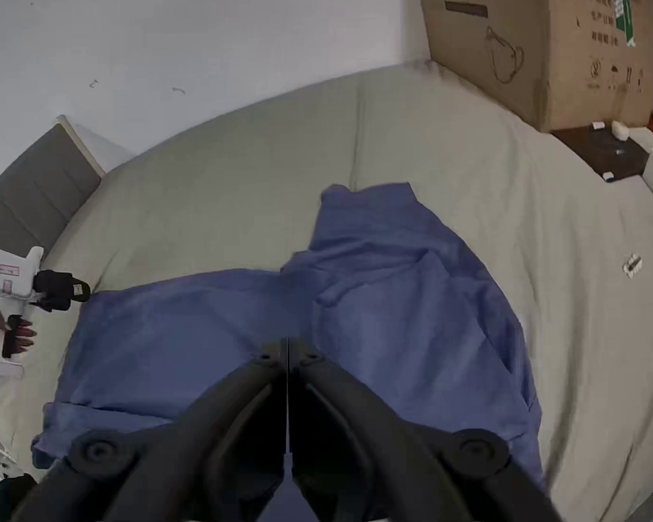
range to the spot at column 134, row 60 ... 62.1 cm.
3D dist the spot at column 515, row 283 to the spot at column 317, row 27 ... 91.4 cm.
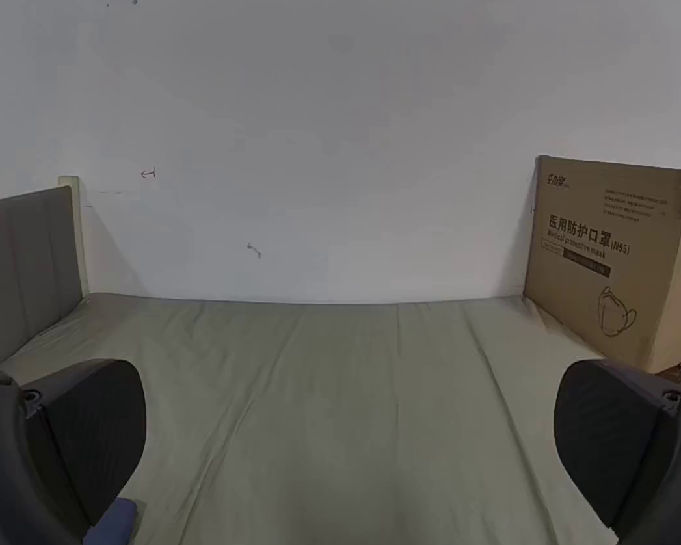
range to the spot at column 134, row 478 ... 46.5 cm.
3D dist the spot at column 102, row 193 to the spot at column 480, row 175 ... 122.0 cm.
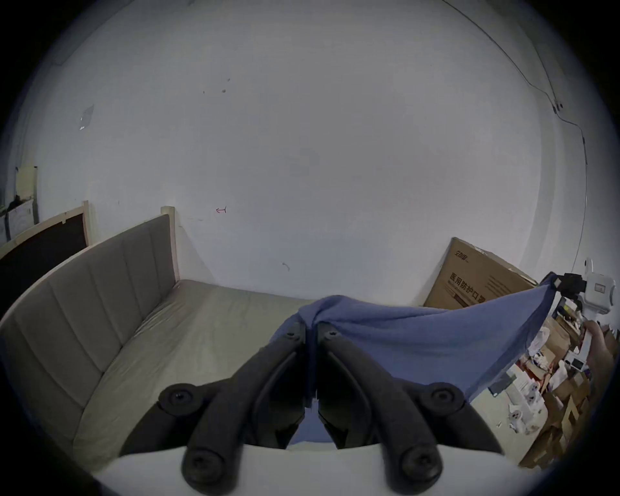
range to the spot at column 305, row 232 ... 82.8 cm.
3D dist the spot at column 305, row 232 to the spot at column 201, row 182 ... 54.3 cm.
